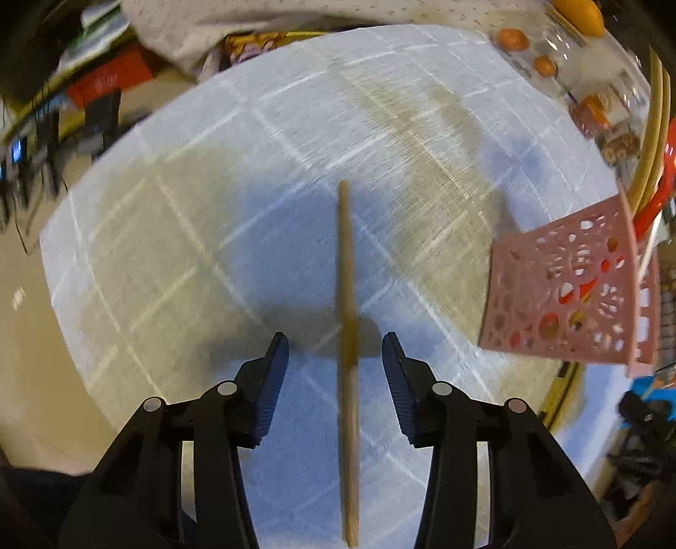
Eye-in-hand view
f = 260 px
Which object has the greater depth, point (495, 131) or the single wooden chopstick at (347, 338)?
Point (495, 131)
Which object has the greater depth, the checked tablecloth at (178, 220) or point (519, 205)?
Point (519, 205)
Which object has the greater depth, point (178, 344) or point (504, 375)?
Point (504, 375)
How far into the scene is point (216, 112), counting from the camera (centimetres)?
13.1 cm
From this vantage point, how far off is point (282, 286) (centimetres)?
12.6 cm
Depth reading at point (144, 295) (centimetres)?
11.4 cm
